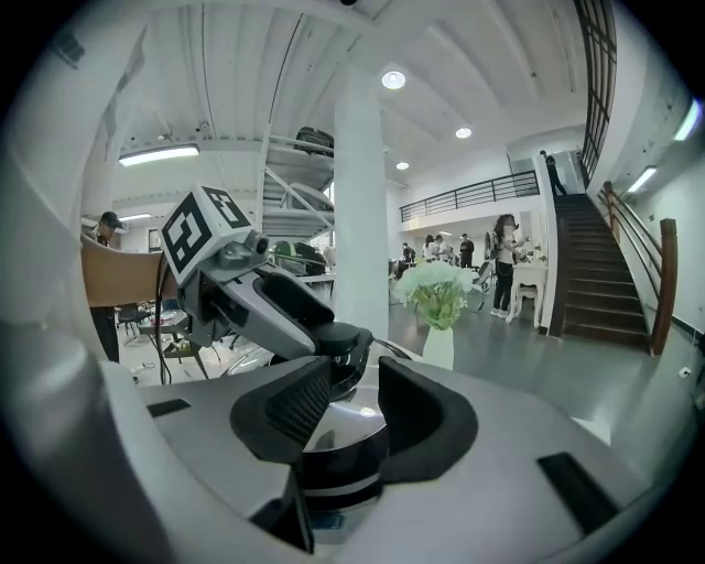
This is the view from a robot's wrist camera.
If I'm looking through this camera, how far away is the point at (416, 217) (cm)? Number only.
699
Tell me how far into the scene the point at (462, 274) sits, measured from the camera. Answer in cm. Number only.
26
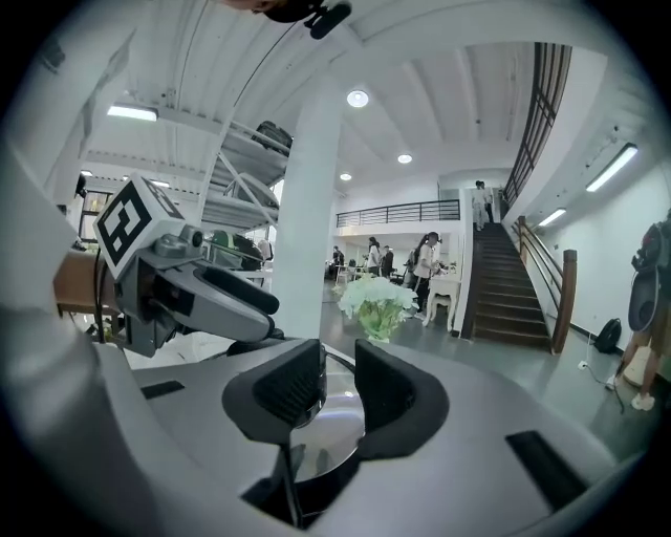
If I'm looking through this camera, how far away is the point at (279, 262) (cm)? Number only.
88
Tell me how far into the scene the point at (432, 281) sits, measured from the camera. Answer in cm. Number only.
225
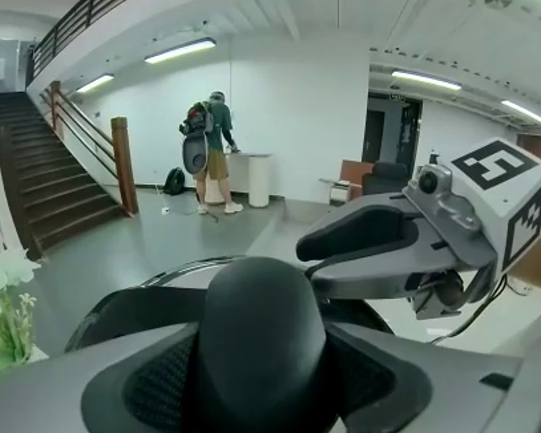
If I'm looking through this camera, how far away is the point at (328, 114) (cm)? Number only.
259
Tell me how far into the scene the point at (420, 141) sits, measured from the camera. Answer in cm. Number only.
434
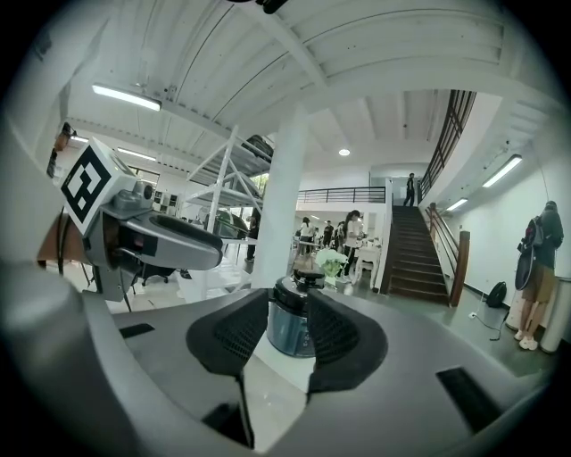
If I'm looking through this camera, how far away is the point at (334, 162) (cm)? Number only.
714
Tell me how far into the scene the point at (325, 170) sits, measured from the camera. Answer in cm. Number only.
767
